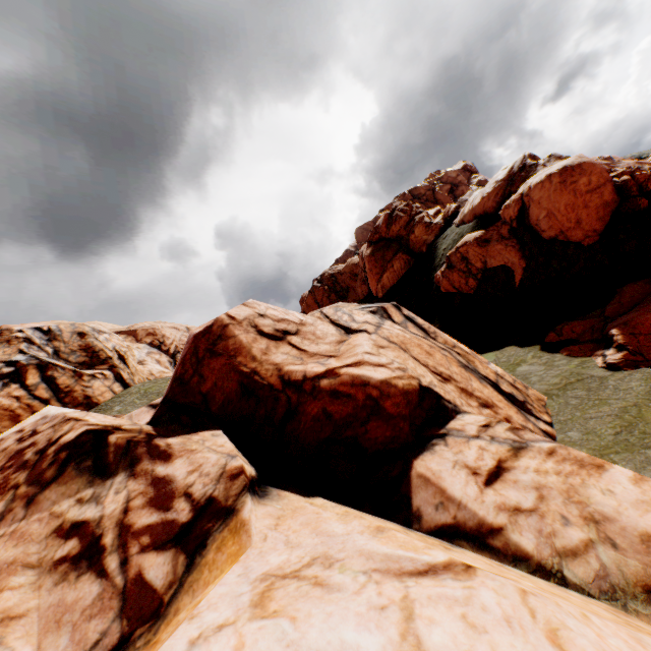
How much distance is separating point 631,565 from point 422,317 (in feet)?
91.4

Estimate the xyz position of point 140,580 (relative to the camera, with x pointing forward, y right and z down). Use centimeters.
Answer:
(453, -257, 354)

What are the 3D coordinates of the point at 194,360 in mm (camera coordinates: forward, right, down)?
(8266, -3319, 891)

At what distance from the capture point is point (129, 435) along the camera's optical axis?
6.50 metres

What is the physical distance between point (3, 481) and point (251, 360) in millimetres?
5058

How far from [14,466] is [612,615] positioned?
9520 mm

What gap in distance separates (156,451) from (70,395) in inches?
1707

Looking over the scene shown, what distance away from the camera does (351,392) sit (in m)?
7.60

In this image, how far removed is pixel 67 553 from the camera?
4.91 m

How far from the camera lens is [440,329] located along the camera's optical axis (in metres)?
28.4

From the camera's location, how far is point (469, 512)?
5.65 metres

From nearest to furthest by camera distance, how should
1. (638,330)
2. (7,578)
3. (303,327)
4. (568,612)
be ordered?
(568,612) < (7,578) < (303,327) < (638,330)

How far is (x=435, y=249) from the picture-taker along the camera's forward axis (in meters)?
35.3

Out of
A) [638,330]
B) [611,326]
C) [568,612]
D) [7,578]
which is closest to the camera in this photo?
[568,612]

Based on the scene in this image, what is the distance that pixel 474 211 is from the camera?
94.1ft

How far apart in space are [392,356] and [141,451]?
20.5ft

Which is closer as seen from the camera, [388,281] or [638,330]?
[638,330]

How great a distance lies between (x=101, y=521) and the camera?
5.24 metres

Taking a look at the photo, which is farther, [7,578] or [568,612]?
[7,578]

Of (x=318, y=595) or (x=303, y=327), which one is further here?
(x=303, y=327)

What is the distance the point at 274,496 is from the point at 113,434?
3.35 m

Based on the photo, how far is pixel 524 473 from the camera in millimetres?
6043

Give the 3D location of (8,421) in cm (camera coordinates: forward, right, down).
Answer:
(3391, -3301, 1001)
